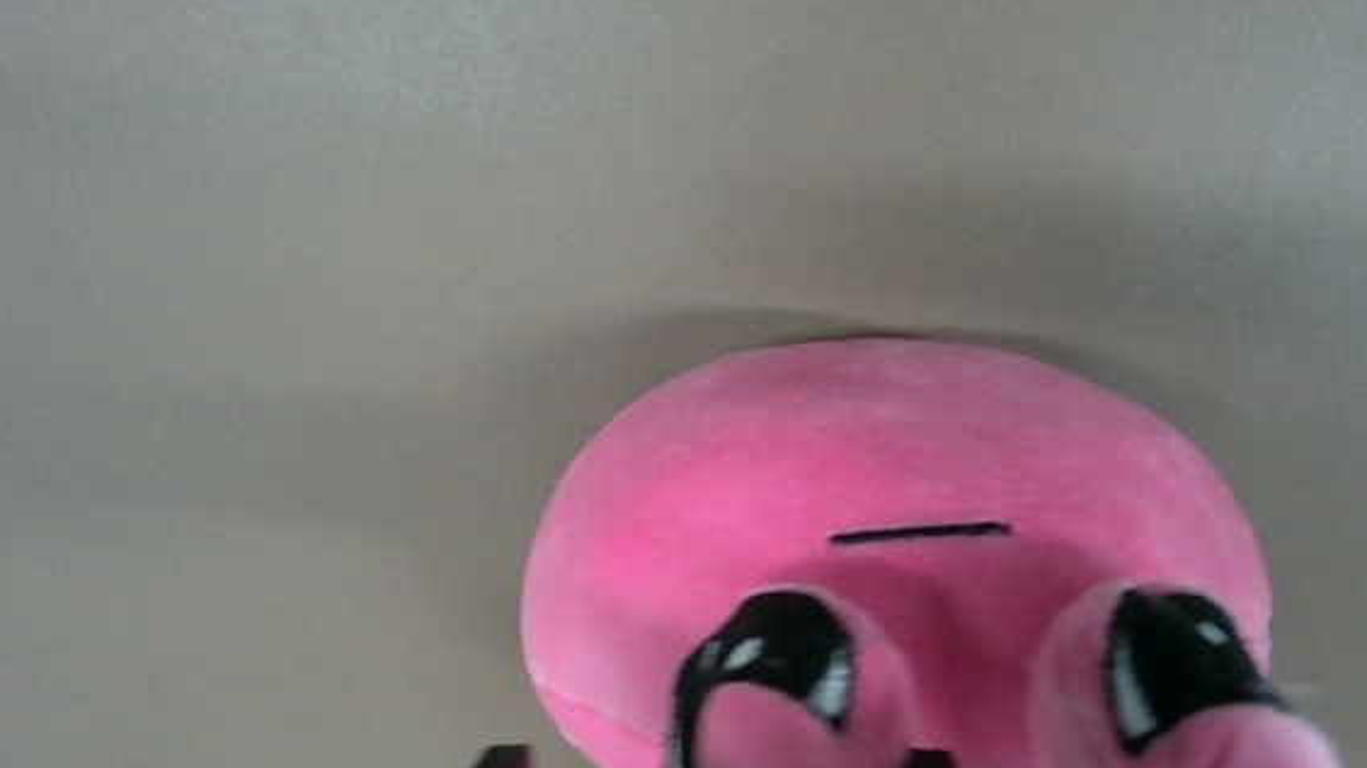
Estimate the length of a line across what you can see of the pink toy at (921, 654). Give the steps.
Physical span ~ 17.6 cm
Edge pixels: (535, 682), (1265, 631)
Apparent span = sqrt((1265 - 535)**2 + (682 - 631)**2) = 732 px
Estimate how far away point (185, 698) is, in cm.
34.7
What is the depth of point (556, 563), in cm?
22.4
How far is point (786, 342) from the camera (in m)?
0.298
